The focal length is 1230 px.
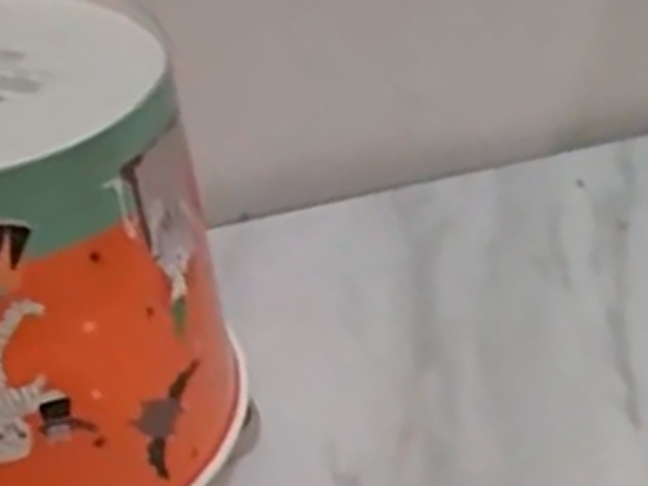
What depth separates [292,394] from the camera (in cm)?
45.4

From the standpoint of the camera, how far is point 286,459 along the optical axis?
43.8 cm

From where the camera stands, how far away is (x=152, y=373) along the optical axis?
38.0cm

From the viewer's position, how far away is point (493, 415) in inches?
18.23

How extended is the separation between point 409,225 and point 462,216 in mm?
24

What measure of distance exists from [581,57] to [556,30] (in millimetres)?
24

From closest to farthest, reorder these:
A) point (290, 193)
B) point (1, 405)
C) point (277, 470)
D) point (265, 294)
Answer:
point (1, 405) < point (277, 470) < point (265, 294) < point (290, 193)

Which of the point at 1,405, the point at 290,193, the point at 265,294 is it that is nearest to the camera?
the point at 1,405

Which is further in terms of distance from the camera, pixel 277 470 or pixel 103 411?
pixel 277 470

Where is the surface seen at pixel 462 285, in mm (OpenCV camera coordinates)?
(58, 18, 510)

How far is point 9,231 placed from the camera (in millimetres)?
330

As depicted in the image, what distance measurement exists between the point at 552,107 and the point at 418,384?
17.9 centimetres

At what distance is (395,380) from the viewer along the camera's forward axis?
0.469 m

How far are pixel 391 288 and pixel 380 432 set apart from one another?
2.92 inches

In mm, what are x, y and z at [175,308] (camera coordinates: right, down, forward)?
(-46, 20, 382)

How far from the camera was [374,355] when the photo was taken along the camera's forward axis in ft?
1.561

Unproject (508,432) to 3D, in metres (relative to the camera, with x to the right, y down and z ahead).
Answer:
(0.069, 0.071, 0.457)

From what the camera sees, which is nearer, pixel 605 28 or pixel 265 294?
pixel 265 294

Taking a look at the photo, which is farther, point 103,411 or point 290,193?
point 290,193

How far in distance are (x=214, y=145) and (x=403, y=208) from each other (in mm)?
90

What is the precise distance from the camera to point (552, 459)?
1.465 ft

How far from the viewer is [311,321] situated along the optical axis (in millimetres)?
481

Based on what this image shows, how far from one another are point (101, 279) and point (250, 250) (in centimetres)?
16.7
